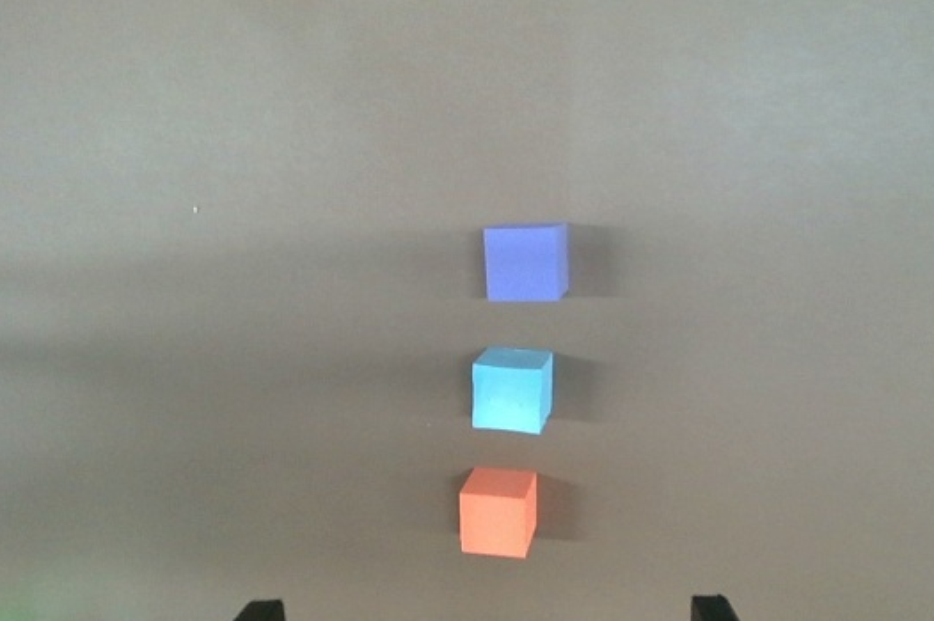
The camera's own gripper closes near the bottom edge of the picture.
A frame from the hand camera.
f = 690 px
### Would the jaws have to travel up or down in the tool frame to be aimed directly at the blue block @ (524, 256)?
up

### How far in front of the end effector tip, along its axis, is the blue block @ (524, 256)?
~417 mm

